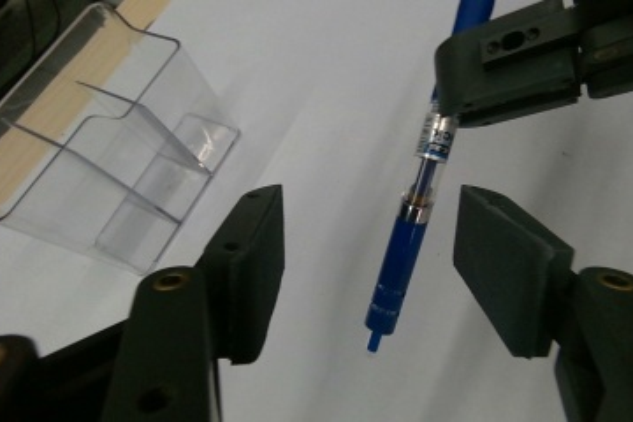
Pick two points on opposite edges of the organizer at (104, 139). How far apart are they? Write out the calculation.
True size ≈ 12.8 cm
Edges: (38, 237), (168, 38)
Apparent size = √((168 - 38)² + (237 - 38)²) = 238 px
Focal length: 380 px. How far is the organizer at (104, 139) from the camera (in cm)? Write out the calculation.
Depth = focal length · true size / apparent size = 380 · 12.8 / 238 = 20.4 cm
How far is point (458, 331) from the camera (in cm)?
21.2
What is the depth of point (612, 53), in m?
0.104
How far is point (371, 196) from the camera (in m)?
0.255
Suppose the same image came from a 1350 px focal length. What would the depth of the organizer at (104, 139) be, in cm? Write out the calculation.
Depth = focal length · true size / apparent size = 1350 · 12.8 / 238 = 72.6 cm
